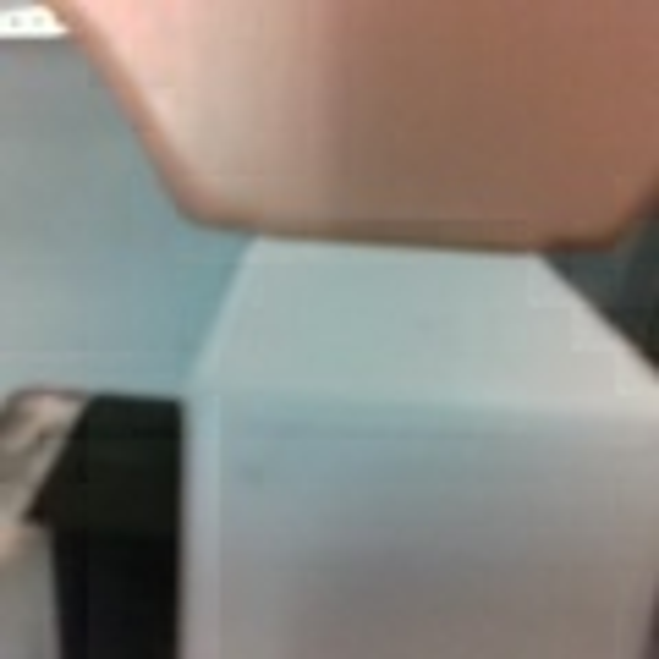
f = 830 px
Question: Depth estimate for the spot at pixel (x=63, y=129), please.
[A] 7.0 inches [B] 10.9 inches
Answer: [B] 10.9 inches

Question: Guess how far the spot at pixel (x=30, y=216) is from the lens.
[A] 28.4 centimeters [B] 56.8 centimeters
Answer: [A] 28.4 centimeters

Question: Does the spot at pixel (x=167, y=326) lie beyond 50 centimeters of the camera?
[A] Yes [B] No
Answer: [B] No

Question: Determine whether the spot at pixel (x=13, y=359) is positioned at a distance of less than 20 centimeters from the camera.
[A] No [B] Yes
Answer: [A] No

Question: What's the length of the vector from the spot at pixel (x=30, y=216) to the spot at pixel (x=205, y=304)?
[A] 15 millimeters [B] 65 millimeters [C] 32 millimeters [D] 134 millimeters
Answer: [B] 65 millimeters

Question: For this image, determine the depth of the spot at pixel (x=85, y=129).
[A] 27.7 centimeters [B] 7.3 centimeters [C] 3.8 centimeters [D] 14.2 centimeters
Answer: [A] 27.7 centimeters

